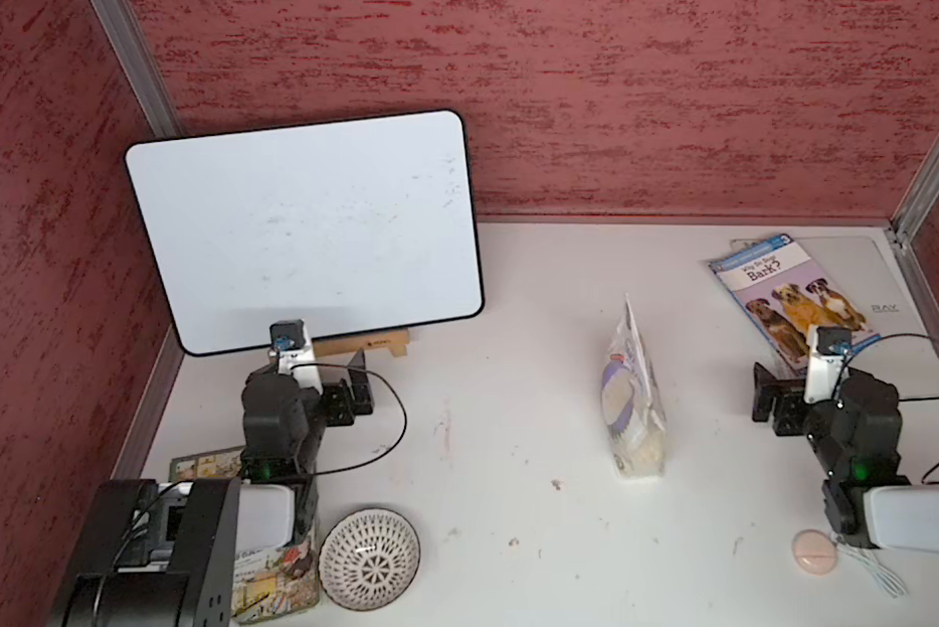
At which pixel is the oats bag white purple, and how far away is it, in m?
(634, 421), 0.868 m
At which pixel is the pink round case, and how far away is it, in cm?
(814, 551), 87.2 cm
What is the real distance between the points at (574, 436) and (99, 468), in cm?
63.0
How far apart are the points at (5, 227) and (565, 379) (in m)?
0.70
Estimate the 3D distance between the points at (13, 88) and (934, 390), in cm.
121.7
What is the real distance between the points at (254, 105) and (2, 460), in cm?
58.2
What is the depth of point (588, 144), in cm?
115.2
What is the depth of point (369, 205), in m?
0.95
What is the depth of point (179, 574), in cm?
46.4
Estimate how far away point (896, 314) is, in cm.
112.1
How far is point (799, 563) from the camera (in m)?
0.87
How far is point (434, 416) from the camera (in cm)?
99.9
